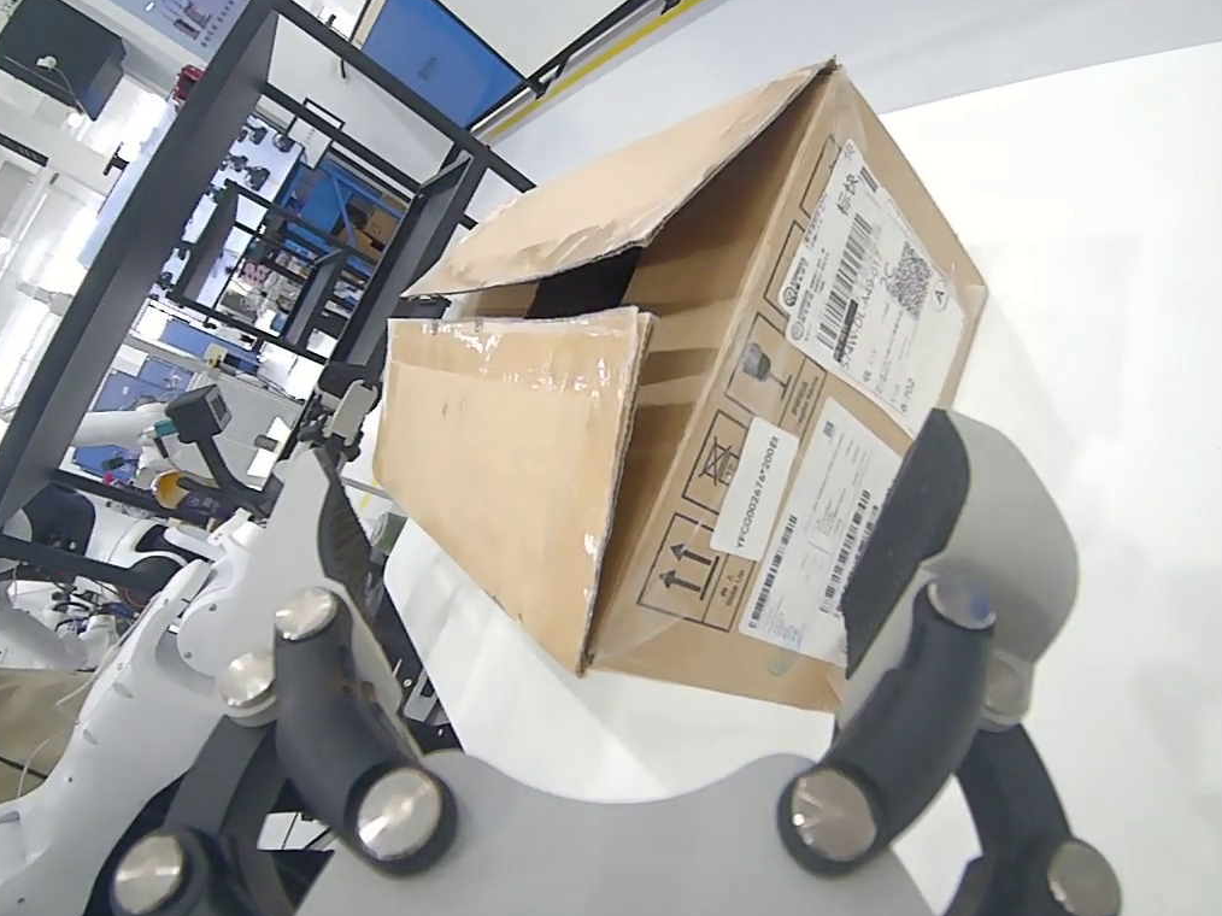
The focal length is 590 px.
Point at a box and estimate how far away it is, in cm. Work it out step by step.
Pixel: (658, 420)
Opposite edges: (559, 661), (776, 81)
Span in pixels = √((776 − 559)² + (661 − 81)²) = 619 px
Real span ≈ 23.3 cm
Depth = focal length × real span ÷ span in pixels = 590 × 23.3 ÷ 619 = 22.2 cm
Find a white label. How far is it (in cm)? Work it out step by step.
Pixel: (846, 477)
Opposite edges: (789, 647), (870, 432)
Span in pixels = √((870 − 789)² + (647 − 432)²) = 230 px
Real span ≈ 9.9 cm
Depth = focal length × real span ÷ span in pixels = 590 × 9.9 ÷ 230 = 25.4 cm
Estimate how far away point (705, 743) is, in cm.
32.8
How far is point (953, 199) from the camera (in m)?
0.345
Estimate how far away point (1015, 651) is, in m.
0.078
